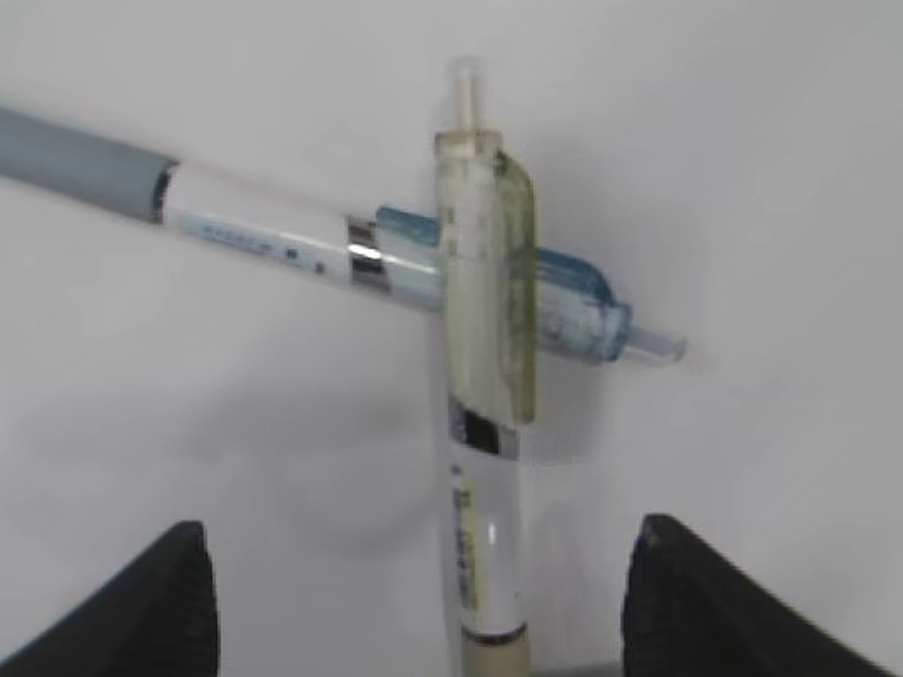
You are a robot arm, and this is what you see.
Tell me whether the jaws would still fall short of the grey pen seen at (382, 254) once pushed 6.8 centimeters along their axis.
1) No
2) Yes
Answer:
1)
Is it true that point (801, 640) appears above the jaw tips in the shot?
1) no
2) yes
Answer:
1)
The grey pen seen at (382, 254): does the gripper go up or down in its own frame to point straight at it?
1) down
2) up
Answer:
2)
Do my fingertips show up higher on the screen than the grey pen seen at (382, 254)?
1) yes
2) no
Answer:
2)
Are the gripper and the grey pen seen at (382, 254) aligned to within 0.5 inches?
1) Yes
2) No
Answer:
2)
